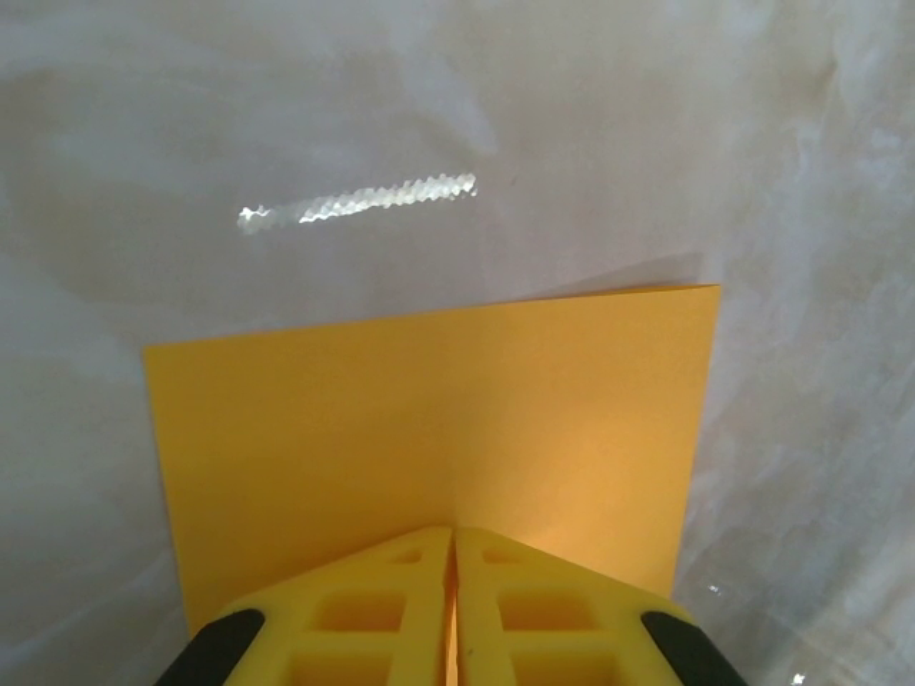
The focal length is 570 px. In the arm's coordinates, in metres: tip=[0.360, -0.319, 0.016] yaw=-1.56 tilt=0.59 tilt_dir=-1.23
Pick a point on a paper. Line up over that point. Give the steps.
Paper: pixel (429, 415)
Spot straight below the gripper: (452, 552)
Gap right in the image ≈ -0.005 m
Gap up in the image ≈ 0.027 m
Image right, in the arm's axes = (cos(yaw), sin(yaw)) = (cos(-1.56), sin(-1.56)) = (0.011, -1.000)
Image up, in the arm's axes = (-sin(yaw), cos(yaw)) = (1.000, 0.011)
Move = gap right × image right + gap up × image up = -0.005 × (0.011, -1.000) + 0.027 × (1.000, 0.011) = (0.027, 0.005) m
Goal = tip + move = (0.360, -0.319) + (0.027, 0.005) = (0.387, -0.314) m
Distance to move = √(0.027² + 0.005²) = 0.027 m
Lined up to begin with (within 0.02 m)? 0.027 ≥ 0.02, so no
